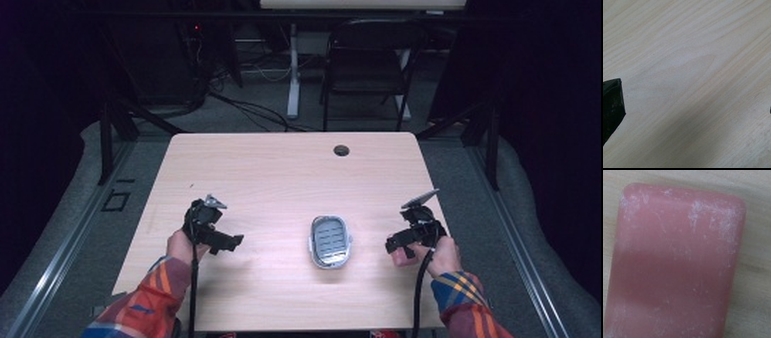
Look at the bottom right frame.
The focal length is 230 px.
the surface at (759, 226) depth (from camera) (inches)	4.8
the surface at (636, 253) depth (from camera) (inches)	3.6
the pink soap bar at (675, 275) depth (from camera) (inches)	3.7
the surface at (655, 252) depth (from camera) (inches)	3.6
